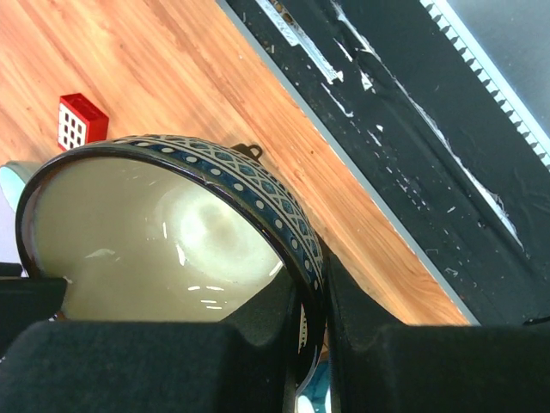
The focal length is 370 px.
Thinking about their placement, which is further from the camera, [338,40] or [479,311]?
[479,311]

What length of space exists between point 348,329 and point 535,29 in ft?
0.979

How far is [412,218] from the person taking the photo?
1.227 ft

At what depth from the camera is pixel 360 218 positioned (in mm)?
407

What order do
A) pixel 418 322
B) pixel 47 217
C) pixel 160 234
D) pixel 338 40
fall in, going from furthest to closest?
pixel 418 322
pixel 338 40
pixel 160 234
pixel 47 217

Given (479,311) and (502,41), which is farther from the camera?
(479,311)

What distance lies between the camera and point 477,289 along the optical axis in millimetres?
363

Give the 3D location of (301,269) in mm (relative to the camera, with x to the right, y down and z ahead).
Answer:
(8, 18, 104)

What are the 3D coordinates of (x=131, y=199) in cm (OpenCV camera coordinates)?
(-5.7, -0.3, 15.4)

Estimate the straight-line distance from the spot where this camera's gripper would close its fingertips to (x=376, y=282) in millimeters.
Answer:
307

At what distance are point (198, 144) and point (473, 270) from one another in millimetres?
339

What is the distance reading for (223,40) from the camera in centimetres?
41.4

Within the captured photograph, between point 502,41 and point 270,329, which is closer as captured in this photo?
point 270,329

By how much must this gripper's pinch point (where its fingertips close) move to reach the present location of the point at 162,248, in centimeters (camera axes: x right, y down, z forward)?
(-6.5, -0.1, 2.4)

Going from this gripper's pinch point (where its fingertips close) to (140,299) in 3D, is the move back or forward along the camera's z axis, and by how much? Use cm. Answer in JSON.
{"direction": "forward", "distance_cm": 2.2}

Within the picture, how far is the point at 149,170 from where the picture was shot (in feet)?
0.480

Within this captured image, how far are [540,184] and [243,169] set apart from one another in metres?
0.292

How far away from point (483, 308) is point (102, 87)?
0.575 m

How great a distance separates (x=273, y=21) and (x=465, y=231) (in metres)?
0.283

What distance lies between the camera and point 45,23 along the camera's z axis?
22.50 inches

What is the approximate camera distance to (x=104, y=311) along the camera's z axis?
0.537 ft

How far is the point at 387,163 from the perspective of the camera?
36.4 centimetres

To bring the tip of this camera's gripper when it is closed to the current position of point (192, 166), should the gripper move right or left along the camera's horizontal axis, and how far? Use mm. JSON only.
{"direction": "left", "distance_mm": 38}

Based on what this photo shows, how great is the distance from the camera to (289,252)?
4.02 inches

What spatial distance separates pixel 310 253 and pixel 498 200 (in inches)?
10.90

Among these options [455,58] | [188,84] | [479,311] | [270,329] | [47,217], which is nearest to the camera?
[270,329]

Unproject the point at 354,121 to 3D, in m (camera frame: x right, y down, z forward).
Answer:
(0.080, -0.084, 0.365)
